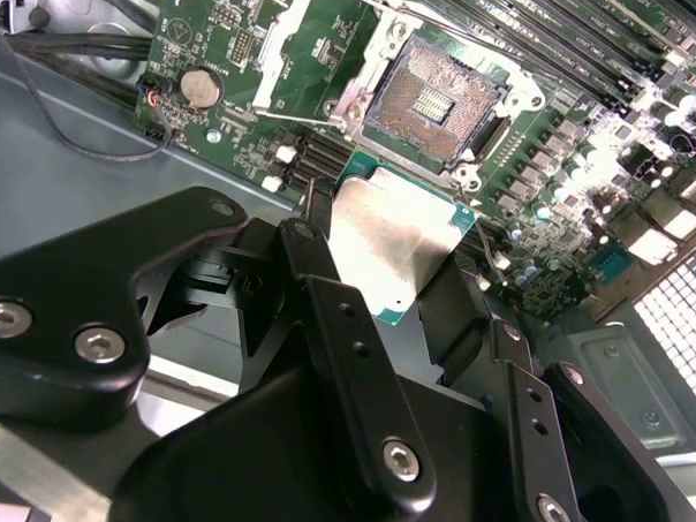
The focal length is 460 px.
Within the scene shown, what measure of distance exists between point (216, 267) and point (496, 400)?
6.9cm

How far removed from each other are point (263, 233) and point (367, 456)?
70 mm

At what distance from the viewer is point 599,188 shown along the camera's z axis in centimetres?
26.8

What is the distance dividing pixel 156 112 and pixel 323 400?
0.229 meters

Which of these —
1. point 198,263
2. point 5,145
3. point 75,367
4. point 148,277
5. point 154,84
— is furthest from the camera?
point 154,84

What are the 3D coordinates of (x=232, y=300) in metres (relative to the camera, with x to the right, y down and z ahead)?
(-0.028, 0.010, 0.112)

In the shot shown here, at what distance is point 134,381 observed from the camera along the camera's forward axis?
0.063m

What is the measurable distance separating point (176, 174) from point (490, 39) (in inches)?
7.00

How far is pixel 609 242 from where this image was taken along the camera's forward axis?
0.288m

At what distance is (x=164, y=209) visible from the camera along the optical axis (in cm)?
9.8

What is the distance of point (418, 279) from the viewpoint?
0.157 m

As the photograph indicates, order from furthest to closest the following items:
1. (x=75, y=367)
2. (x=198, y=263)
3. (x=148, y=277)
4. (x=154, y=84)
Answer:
(x=154, y=84) > (x=198, y=263) > (x=148, y=277) > (x=75, y=367)

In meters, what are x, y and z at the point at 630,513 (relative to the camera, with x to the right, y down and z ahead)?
(0.056, 0.050, 0.089)

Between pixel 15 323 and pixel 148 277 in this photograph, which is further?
pixel 148 277

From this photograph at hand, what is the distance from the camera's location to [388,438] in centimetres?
6.6

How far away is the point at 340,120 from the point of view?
24.4 centimetres

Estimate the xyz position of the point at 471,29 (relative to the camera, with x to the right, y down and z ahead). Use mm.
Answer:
(61, -113, 221)

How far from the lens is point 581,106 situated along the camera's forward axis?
241mm

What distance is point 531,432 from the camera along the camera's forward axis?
0.085m

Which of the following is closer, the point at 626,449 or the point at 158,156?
the point at 626,449

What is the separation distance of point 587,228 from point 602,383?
0.319 feet

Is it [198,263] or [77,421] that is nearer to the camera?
[77,421]

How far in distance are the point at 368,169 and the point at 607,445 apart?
0.099 metres
